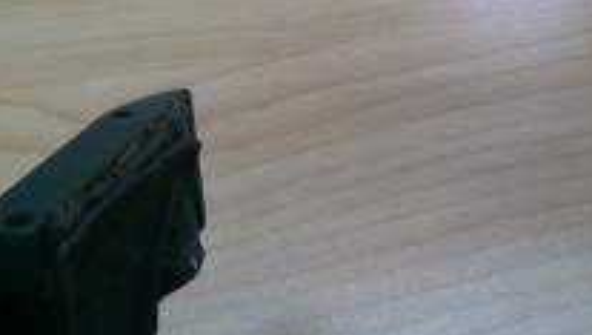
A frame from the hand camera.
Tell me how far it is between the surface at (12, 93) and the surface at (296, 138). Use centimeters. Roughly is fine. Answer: 8cm
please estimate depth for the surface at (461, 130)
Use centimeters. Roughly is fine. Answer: 14cm
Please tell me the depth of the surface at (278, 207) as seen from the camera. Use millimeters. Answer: 137mm
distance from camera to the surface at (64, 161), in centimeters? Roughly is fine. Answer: 8cm
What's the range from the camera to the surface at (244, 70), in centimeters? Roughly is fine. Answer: 16cm
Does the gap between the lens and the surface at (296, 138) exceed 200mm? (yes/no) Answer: No
